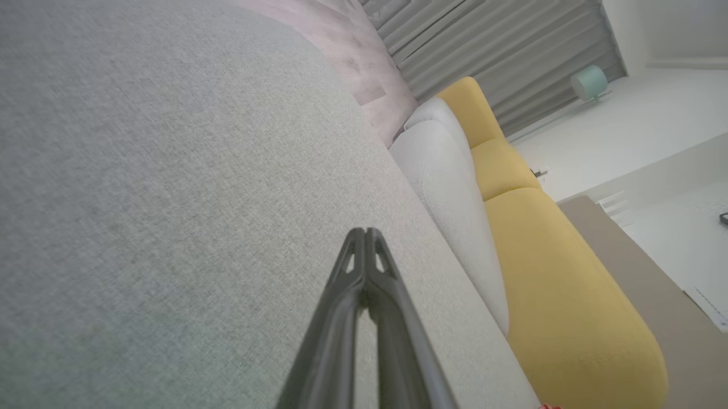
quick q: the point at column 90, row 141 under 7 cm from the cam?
nope
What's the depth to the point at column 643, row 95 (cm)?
222.7 cm
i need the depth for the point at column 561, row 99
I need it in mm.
3056 mm
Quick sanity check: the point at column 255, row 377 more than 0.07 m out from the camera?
yep
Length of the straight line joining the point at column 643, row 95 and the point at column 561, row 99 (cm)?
89.1 cm
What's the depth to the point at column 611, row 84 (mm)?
2829 mm
